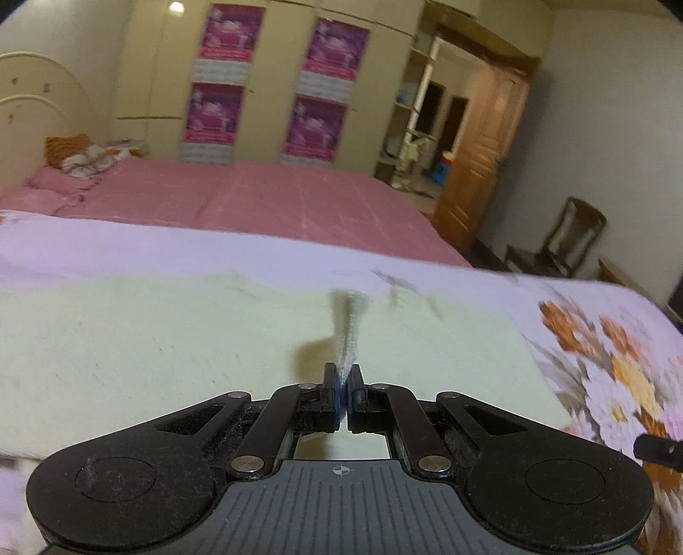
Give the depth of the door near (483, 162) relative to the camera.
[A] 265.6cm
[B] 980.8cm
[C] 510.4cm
A
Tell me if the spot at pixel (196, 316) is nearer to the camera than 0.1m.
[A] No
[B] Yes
A
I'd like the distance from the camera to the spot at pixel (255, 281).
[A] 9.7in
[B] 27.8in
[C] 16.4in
A
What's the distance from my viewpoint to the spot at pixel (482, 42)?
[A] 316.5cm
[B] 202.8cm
B
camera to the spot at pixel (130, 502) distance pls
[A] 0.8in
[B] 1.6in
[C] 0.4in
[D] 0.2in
B
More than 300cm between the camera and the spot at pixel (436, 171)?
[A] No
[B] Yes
B
